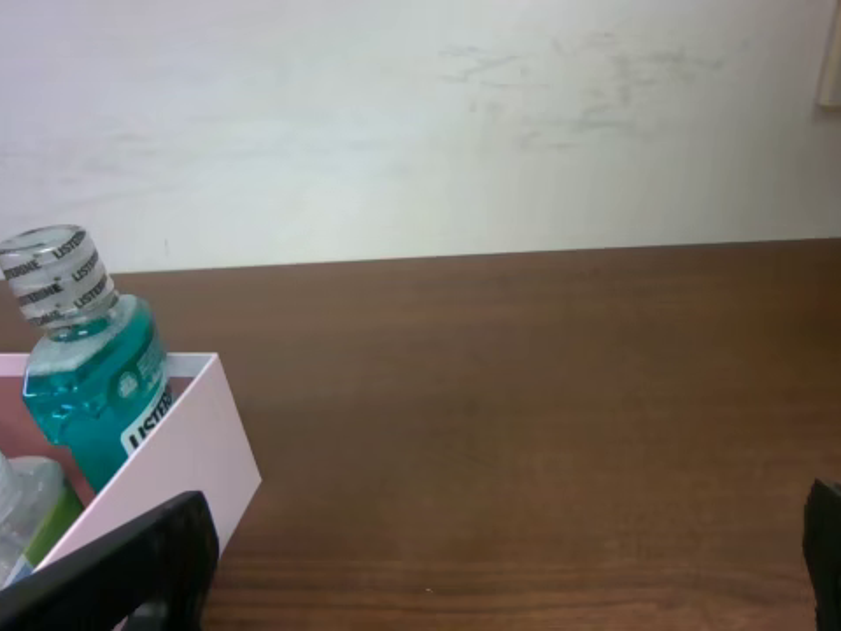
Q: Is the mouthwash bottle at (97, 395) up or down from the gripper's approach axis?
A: down
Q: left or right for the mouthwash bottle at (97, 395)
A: left
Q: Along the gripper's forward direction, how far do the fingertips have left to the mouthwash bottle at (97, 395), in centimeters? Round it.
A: around 12 centimeters
